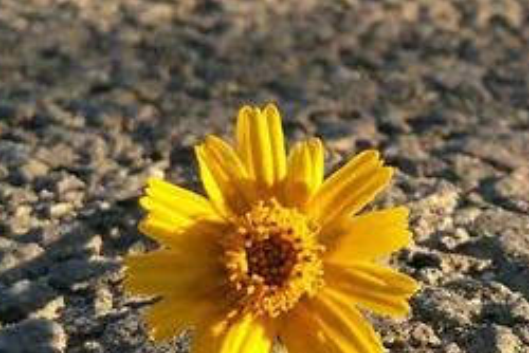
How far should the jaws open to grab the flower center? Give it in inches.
0.4 in
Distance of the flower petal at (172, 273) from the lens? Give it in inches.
7.4 in
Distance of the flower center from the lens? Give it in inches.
7.4 in
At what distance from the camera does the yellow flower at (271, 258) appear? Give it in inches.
7.4 in
